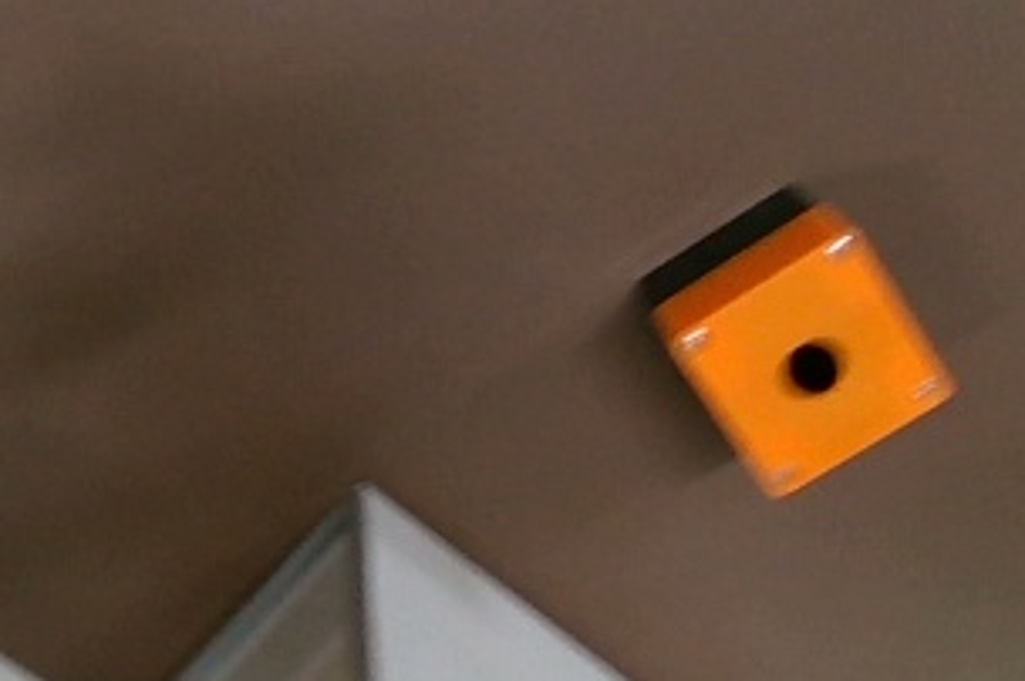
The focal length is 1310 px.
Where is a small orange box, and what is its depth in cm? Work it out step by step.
Pixel: (787, 321)
Opposite edges: (727, 227), (861, 449)
Apparent span = √((861 - 727)² + (449 - 227)²) = 259 px
Physical span ≈ 9.6 cm
Distance = focal length · physical span / apparent span = 1310 · 9.6 / 259 = 48.6 cm
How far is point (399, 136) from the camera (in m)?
0.50
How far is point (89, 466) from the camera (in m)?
0.54
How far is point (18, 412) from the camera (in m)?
0.53
